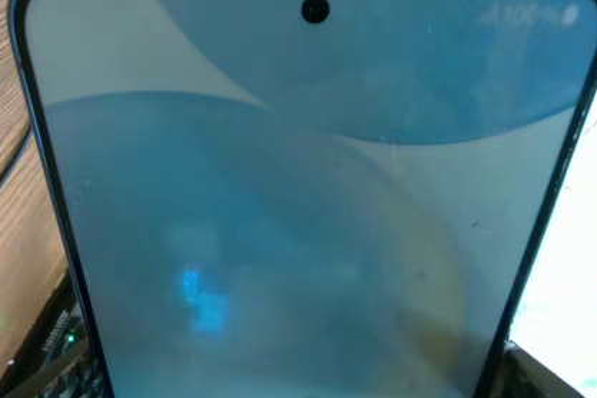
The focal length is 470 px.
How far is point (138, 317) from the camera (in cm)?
8.2
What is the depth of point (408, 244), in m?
0.07
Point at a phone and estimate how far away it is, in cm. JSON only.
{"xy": [308, 112], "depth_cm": 6.5}
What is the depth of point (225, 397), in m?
0.09
